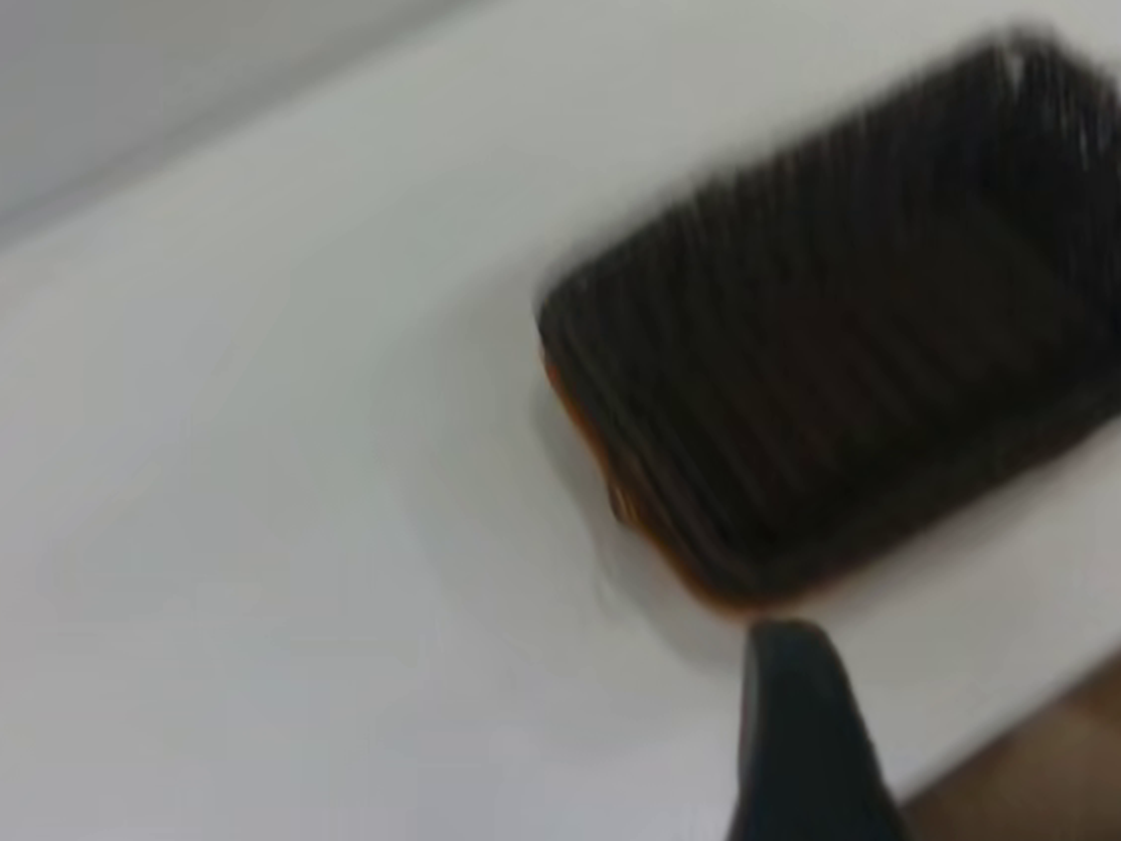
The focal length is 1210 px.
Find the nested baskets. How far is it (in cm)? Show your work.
Position in the image: (861, 335)
Edges: (798, 142), (990, 488)
Apparent size = sqrt((990 - 798)**2 + (488 - 142)**2) = 396 px
True size ~ 18.9 cm
Distance from the camera = focal length * true size / apparent size = 1210 * 18.9 / 396 = 57.8 cm
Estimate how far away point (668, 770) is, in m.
0.59
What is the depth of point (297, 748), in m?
0.61
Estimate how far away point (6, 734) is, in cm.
61.7
